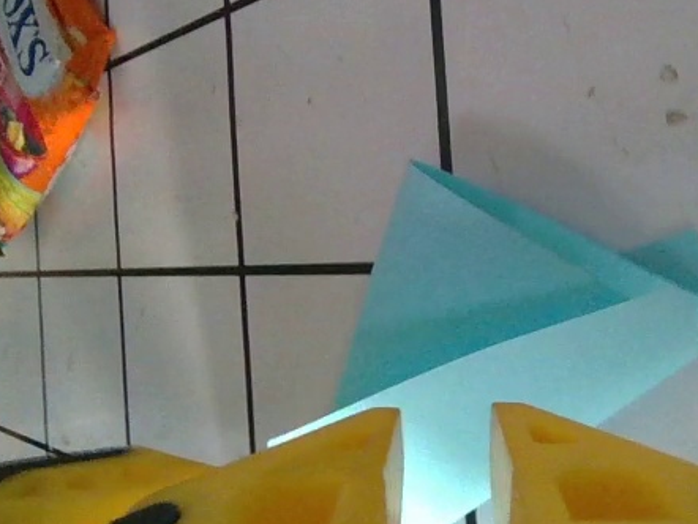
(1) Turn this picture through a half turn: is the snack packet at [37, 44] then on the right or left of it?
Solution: right
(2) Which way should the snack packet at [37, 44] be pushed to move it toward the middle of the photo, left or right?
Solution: right
